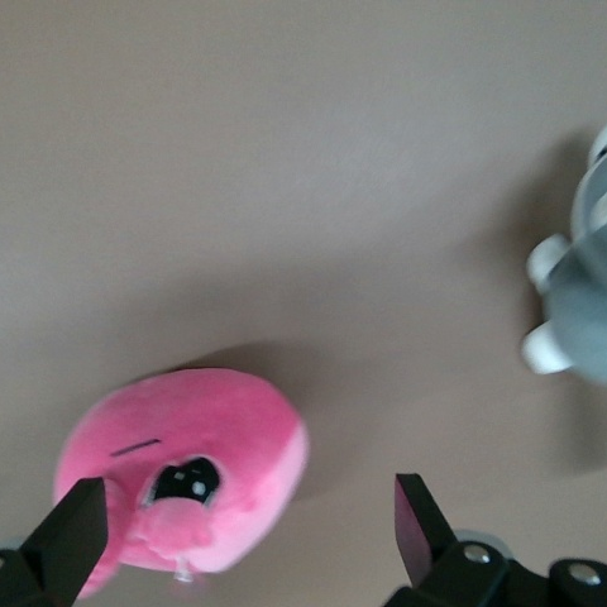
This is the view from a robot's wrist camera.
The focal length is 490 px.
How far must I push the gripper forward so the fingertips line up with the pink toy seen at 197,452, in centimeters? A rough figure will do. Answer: 13 centimeters from the fingertips.
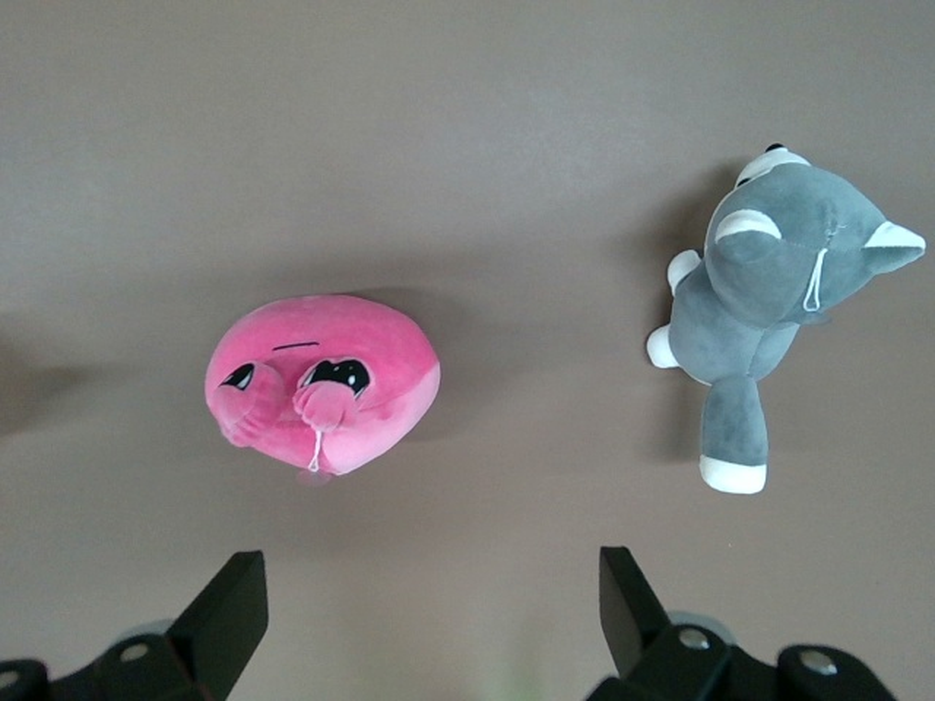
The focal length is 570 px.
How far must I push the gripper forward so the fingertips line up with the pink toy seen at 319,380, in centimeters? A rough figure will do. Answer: 21 centimeters from the fingertips.
